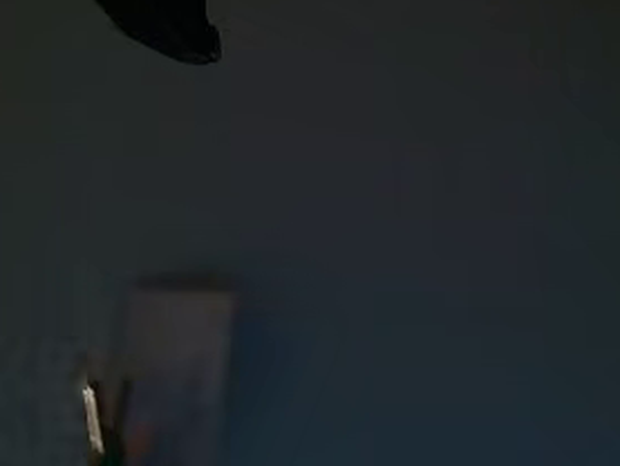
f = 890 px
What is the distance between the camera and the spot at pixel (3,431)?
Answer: 368 mm
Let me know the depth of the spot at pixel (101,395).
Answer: 381 mm
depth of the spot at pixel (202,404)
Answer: 395 mm
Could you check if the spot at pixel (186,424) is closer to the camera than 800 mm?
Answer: yes
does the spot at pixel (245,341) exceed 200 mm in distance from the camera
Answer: yes
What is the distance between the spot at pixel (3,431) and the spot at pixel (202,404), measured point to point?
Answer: 80 mm
